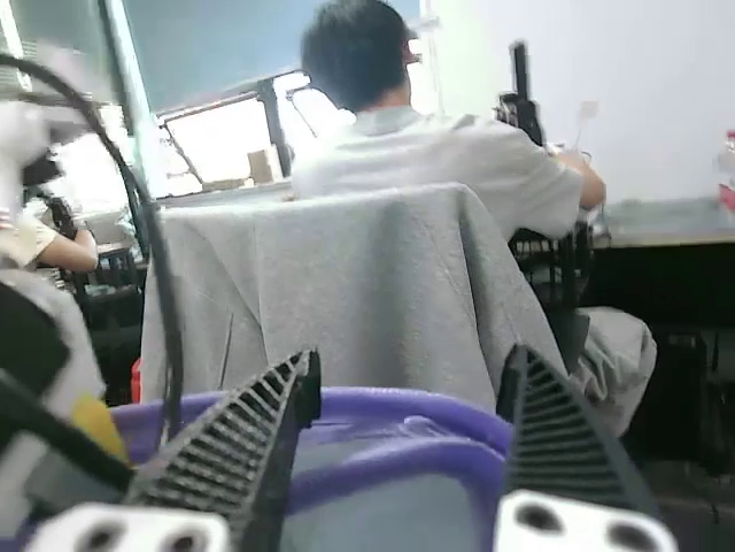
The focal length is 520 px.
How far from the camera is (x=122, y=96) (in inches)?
101.11

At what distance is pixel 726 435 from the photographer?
1.36m

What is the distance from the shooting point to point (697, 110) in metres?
1.53

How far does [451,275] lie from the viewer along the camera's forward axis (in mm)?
536

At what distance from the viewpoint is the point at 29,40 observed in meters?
2.42

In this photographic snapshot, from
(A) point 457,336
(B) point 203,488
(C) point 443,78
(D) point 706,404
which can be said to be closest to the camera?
(B) point 203,488

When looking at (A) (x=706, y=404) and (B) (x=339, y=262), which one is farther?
(A) (x=706, y=404)

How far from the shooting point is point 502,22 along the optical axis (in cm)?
174.7

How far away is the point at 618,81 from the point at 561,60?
18.9 cm

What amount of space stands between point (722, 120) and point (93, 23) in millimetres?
2636

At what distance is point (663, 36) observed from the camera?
1525 millimetres

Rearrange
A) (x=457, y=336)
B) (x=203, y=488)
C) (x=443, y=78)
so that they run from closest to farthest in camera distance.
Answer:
(x=203, y=488) < (x=457, y=336) < (x=443, y=78)

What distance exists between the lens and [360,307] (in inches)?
22.03

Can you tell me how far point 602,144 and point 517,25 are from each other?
1.577 feet

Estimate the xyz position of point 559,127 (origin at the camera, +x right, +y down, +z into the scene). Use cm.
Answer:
(66.5, -48.5, 173.7)

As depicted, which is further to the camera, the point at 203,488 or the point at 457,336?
the point at 457,336

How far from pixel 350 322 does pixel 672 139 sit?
4.834 feet

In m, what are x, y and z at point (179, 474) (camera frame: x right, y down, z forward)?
(-0.030, 0.033, 0.086)

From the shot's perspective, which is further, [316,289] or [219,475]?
[316,289]

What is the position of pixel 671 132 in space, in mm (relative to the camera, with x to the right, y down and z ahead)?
(942, -423, 1580)

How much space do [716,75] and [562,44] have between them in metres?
0.45

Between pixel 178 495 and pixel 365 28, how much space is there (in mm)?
820

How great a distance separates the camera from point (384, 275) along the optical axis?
553mm
